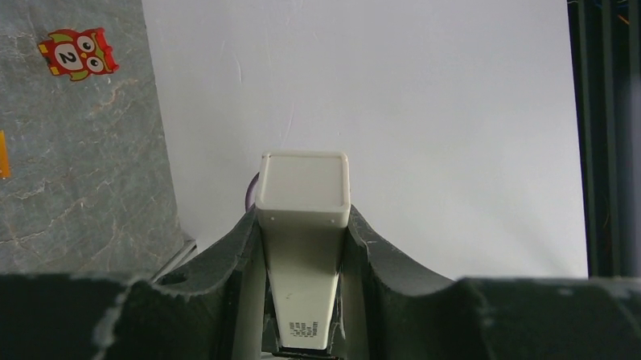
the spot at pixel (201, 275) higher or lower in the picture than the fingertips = lower
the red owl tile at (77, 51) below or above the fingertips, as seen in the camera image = above
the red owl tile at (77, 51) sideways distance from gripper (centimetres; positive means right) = -26
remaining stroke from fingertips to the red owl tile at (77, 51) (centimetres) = 27
